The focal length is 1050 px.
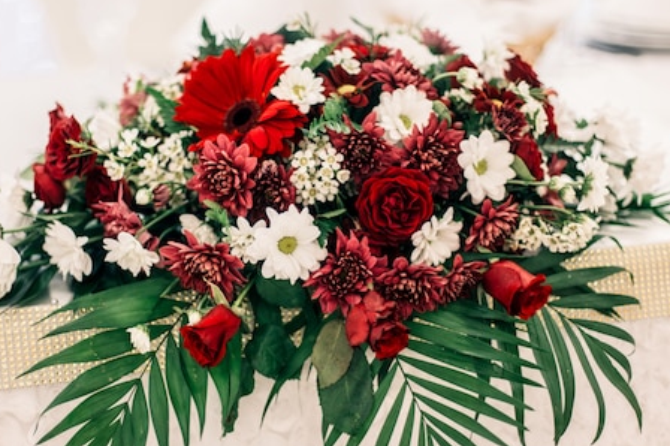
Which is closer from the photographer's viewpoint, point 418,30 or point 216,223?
point 216,223

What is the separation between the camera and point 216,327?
78cm

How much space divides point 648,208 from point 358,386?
439 millimetres

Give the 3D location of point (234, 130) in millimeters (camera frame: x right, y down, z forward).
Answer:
(-86, -78, 885)

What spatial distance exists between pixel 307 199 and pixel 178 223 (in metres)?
0.15

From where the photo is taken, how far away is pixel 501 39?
1.08 metres

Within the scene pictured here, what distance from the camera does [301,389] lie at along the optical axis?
0.95m

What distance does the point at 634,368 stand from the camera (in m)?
1.03

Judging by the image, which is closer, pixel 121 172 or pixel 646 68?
pixel 121 172

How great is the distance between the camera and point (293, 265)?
826 millimetres

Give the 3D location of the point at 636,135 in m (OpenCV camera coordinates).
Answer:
(0.30, -0.09, 1.06)

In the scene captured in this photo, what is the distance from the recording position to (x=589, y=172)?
37.0 inches

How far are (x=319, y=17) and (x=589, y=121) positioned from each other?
0.82 meters

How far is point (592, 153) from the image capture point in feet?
3.59

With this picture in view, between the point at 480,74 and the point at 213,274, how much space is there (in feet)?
1.21

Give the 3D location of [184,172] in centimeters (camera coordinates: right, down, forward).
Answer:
(-13, -4, 91)

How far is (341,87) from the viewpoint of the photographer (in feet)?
3.03

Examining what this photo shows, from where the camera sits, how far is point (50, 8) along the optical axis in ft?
8.28

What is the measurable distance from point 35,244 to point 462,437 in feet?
1.44

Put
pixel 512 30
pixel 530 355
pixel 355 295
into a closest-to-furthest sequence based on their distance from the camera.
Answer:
pixel 355 295, pixel 530 355, pixel 512 30

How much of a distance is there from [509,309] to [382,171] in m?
0.15

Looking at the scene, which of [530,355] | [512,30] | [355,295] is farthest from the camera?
[512,30]

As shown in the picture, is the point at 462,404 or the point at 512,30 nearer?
the point at 462,404
